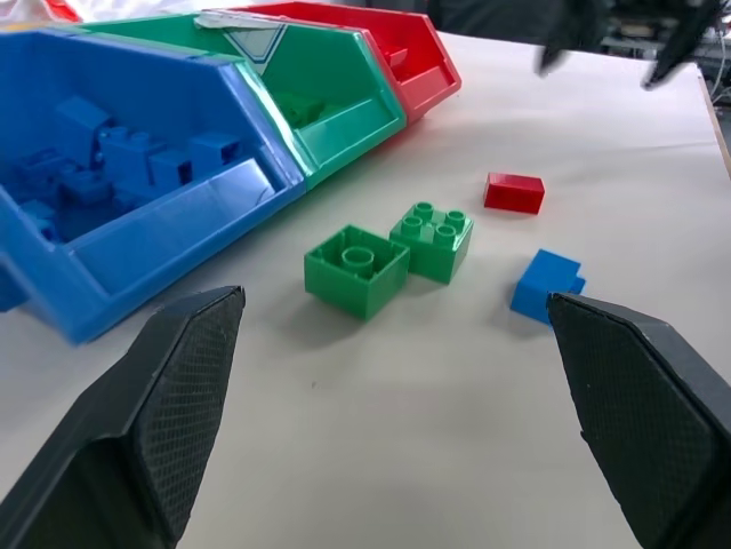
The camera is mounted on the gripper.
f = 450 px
Operator: What's the depth to the green block at [356, 271]? Measure in cm.
Robot: about 18.2 centimetres
Operator: Could you tell me the width of the green block at [356, 271]? Measure in cm.
Robot: about 4.1 centimetres
Operator: Looking at this picture, how long is the red block at [516, 193]? Measure in cm.
Robot: about 3.2 centimetres
Operator: Depth estimate for the red block at [516, 193], please. Measure in cm.
Robot: about 25.9 centimetres
Operator: How far away from the viewer does the blue block at [80, 119] sit? Measure in cm.
Robot: about 23.7 centimetres
